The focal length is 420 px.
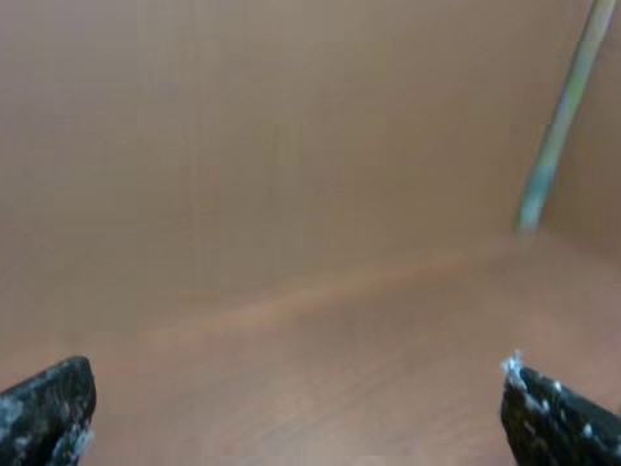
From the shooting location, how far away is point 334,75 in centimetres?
67.6

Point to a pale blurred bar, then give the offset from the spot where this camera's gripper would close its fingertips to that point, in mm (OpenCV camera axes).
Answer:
[562,117], offset (595, -307, 897)

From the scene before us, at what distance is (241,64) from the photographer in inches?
23.62

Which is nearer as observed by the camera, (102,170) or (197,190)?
(102,170)

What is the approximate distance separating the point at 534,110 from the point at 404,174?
363 mm

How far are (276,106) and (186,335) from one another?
40.0 cm

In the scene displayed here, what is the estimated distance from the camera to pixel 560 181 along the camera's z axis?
105.5 cm

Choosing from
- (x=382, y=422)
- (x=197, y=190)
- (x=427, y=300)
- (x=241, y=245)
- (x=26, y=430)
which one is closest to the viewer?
(x=26, y=430)

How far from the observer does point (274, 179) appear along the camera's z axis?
28.19 inches

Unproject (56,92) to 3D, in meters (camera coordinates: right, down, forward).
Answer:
(-0.315, -0.174, 0.512)

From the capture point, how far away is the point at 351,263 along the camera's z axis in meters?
0.90

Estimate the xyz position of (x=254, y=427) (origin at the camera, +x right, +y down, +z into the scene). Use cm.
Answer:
(-7.5, 26.0, 55.7)

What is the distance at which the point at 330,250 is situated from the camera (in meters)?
0.85

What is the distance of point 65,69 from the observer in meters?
0.51

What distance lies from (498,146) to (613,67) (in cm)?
28.5

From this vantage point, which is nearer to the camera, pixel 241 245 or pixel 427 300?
pixel 241 245

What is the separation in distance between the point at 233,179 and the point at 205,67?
175 mm

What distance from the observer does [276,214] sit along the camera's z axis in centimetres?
75.1
